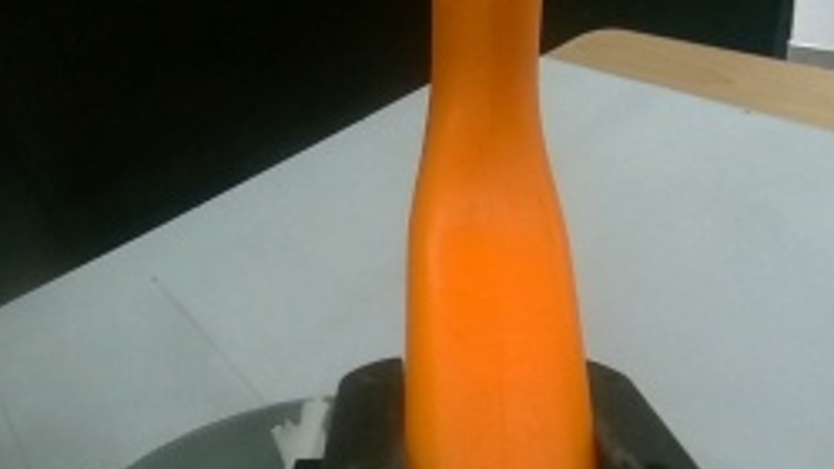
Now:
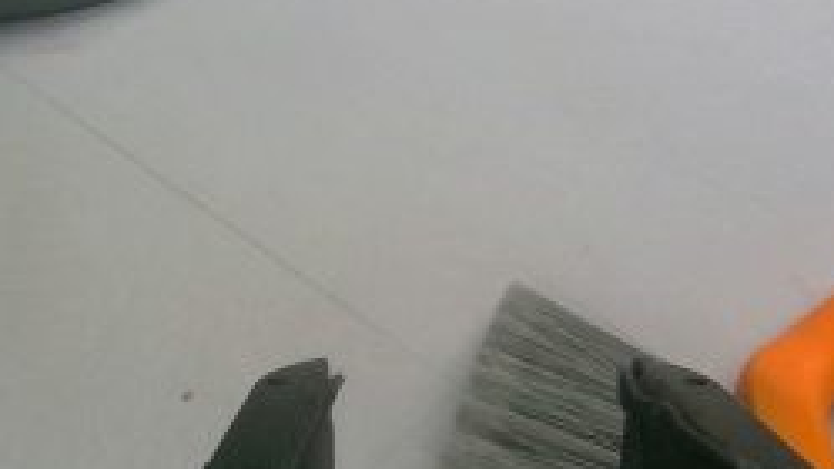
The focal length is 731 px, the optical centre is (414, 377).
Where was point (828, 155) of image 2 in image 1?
out of view
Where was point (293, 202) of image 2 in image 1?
out of view
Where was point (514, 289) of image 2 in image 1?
out of view
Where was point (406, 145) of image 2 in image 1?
out of view
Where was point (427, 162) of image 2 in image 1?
out of view
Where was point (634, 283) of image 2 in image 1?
out of view
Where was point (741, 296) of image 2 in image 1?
out of view
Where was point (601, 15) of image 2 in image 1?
out of view
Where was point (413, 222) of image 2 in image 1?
out of view
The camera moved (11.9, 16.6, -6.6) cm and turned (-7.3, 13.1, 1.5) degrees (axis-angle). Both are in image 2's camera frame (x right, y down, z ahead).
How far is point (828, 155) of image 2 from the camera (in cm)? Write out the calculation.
In image 1: out of view, so can't triangulate
Depth by eye ≈ 23.2 cm
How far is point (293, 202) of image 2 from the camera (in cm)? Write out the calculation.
In image 1: out of view, so can't triangulate
Depth by eye ≈ 23.0 cm
